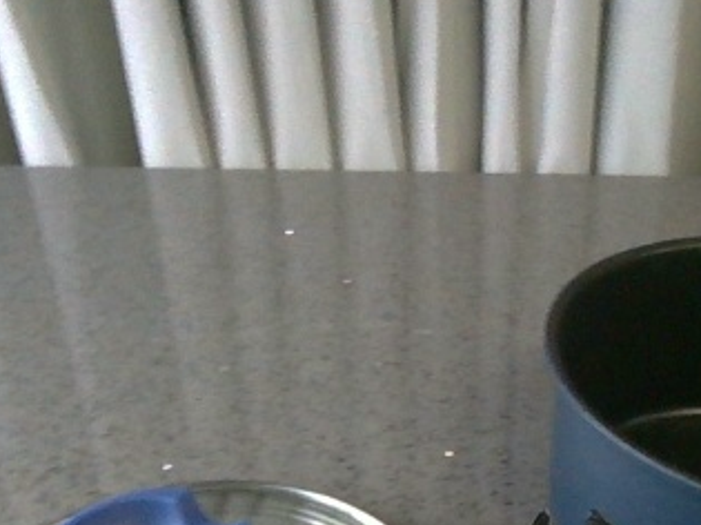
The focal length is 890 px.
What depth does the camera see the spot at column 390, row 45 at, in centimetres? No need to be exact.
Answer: 63cm
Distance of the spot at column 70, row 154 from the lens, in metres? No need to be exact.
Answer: 0.71m
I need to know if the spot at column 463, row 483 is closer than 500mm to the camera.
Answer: yes
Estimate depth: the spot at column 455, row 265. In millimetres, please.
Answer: 531mm
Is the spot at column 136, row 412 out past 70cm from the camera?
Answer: no
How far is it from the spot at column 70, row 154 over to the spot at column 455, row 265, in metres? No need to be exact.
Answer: 0.33m
